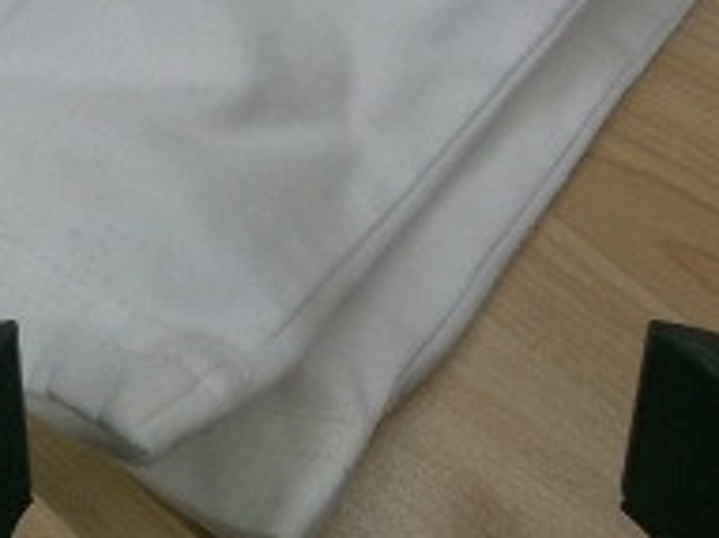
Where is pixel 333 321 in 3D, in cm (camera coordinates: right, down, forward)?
(-0.5, 0.9, 13.6)

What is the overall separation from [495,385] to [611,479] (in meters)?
0.02

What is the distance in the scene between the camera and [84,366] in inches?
4.55

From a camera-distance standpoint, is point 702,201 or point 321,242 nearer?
point 321,242

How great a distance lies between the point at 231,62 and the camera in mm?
147

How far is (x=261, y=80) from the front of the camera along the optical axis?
14.7 cm

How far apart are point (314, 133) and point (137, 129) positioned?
3.1 cm

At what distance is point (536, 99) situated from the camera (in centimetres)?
17.1

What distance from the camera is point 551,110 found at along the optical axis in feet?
0.56

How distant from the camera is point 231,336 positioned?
0.390 feet

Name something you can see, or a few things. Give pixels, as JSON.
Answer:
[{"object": "layered hems", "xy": [216, 427]}]

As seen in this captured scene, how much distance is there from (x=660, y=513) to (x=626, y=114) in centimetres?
10.5

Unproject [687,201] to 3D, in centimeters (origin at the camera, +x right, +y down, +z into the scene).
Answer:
(6.2, -1.3, 16.7)

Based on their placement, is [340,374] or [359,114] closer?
[340,374]

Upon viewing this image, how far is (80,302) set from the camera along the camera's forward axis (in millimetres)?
122

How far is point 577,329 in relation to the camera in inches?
5.93
